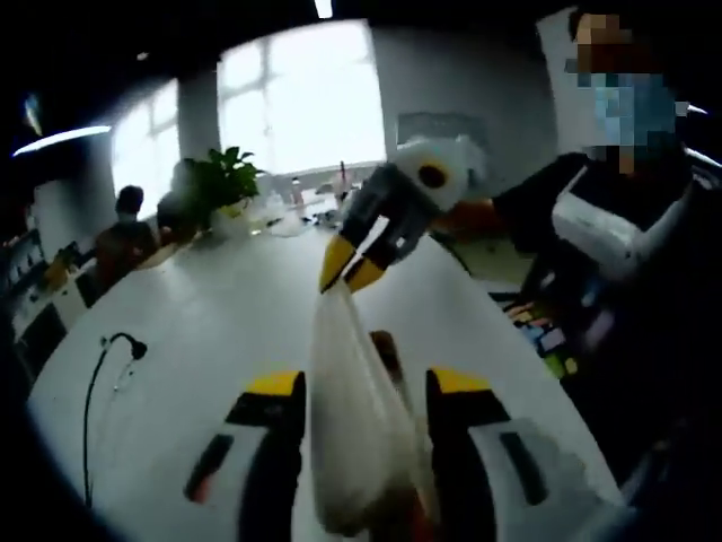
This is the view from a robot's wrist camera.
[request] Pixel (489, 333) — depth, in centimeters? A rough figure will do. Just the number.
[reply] 26
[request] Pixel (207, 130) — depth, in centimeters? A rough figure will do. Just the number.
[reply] 185
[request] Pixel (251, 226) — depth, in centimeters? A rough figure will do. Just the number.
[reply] 79
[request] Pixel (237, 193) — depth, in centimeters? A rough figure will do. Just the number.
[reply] 78
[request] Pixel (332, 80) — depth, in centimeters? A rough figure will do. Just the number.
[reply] 183
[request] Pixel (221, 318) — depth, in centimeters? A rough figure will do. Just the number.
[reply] 34
